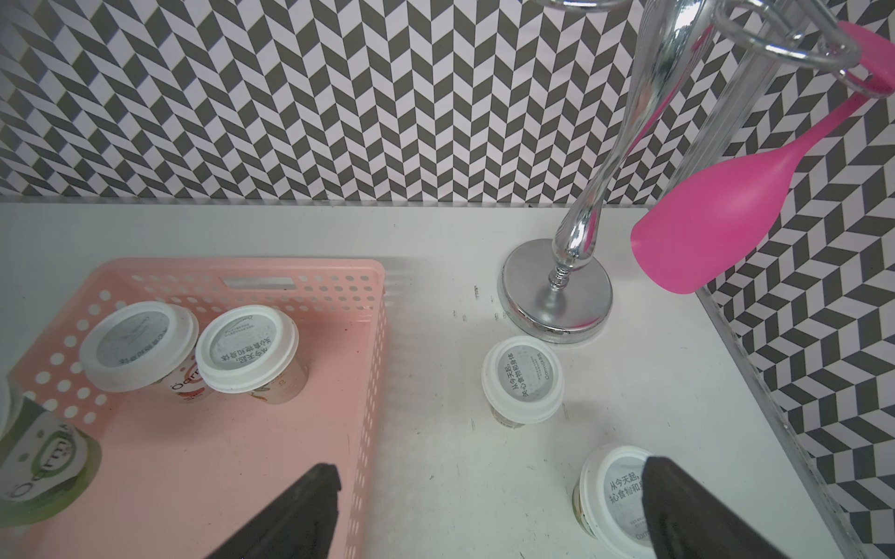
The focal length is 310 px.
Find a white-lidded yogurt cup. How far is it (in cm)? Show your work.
Pixel: (135, 352)
Edges: (142, 387), (153, 301)
Size in the image = sqrt((153 - 142)**2 + (387 - 301)**2) = 87 px
True size ~ 6.8 cm
Distance from the camera = focal length * true size / size in the image = 310 * 6.8 / 87 = 24.2 cm
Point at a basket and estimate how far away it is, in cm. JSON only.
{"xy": [203, 460], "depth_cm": 27.2}
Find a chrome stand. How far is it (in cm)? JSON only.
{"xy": [554, 280], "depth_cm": 39.0}
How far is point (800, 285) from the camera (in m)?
0.378
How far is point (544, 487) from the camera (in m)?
0.291
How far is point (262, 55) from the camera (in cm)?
34.9
